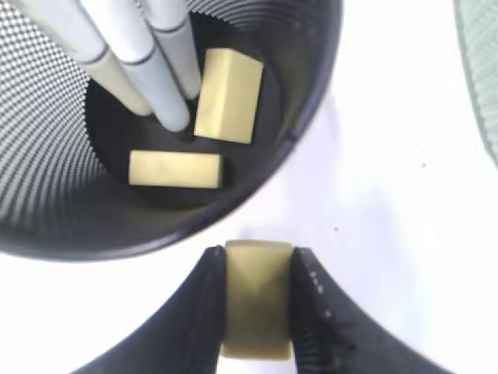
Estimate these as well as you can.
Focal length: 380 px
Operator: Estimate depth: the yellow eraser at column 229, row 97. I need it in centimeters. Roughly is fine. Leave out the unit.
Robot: 14
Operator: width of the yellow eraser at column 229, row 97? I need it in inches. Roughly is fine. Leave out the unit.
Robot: 1
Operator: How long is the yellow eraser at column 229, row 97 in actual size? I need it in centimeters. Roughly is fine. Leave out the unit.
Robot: 3
